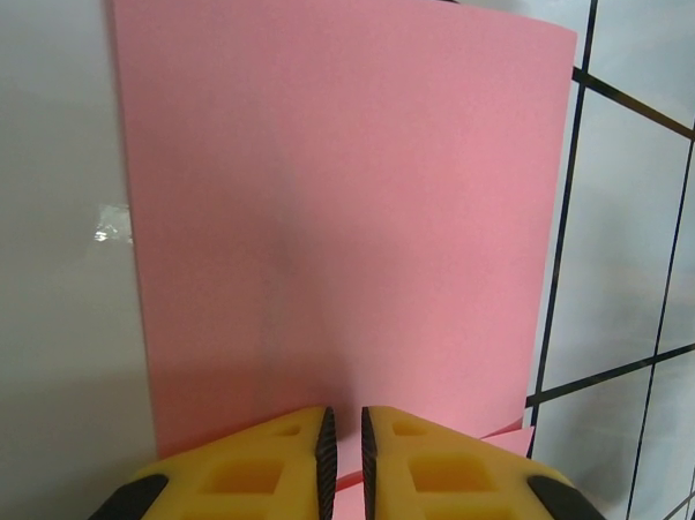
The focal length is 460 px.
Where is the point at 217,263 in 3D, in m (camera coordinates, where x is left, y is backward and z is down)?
(0.022, -0.076, 0.001)

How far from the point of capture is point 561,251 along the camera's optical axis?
0.14 m

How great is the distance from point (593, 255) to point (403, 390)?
9.2cm

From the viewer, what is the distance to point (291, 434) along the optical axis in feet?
0.26

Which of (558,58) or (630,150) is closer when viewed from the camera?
(558,58)

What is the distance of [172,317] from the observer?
0.07 meters

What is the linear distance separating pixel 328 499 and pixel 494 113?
9.4cm

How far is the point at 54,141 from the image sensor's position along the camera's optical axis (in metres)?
0.06

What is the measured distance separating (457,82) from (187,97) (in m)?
0.06

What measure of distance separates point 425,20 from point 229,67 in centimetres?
4.6

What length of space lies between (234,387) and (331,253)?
0.03 meters

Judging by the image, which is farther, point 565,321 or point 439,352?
point 565,321

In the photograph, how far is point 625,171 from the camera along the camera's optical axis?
0.16 meters

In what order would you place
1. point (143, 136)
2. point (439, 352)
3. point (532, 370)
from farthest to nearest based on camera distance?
point (532, 370) > point (439, 352) > point (143, 136)

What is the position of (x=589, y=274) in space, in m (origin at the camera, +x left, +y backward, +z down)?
(-0.083, -0.157, 0.005)

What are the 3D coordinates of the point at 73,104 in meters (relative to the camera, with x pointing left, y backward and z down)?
(0.036, -0.060, -0.021)

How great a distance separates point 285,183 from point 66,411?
0.05m

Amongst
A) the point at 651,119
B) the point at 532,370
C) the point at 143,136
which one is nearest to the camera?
the point at 143,136

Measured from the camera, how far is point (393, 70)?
0.09 metres

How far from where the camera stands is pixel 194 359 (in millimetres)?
76

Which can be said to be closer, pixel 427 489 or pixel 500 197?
pixel 427 489

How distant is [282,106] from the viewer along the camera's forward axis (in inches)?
3.09

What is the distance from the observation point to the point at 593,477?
0.608ft
